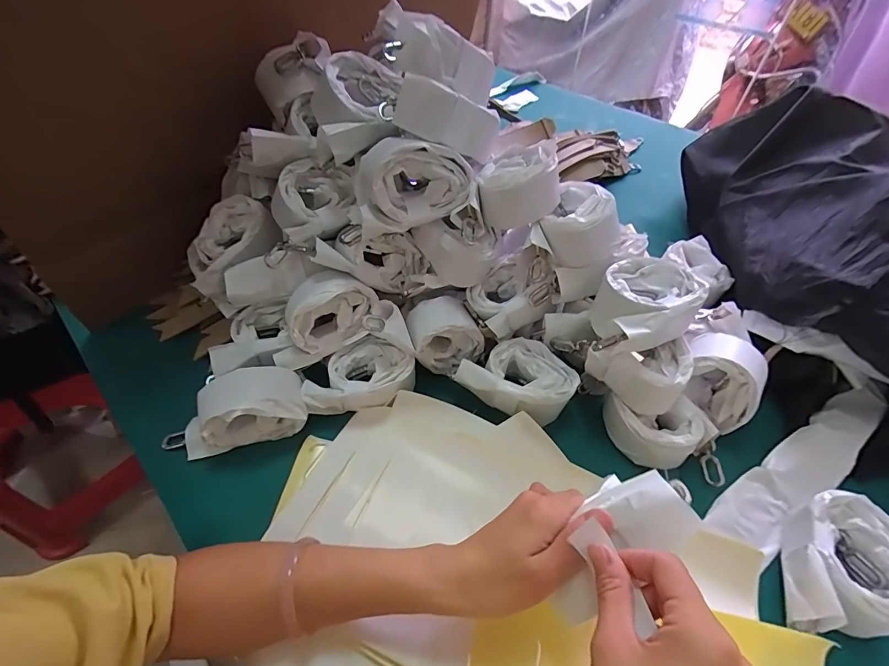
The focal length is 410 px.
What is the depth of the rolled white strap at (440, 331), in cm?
44.4
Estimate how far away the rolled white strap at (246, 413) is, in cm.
39.0
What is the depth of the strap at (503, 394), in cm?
43.2
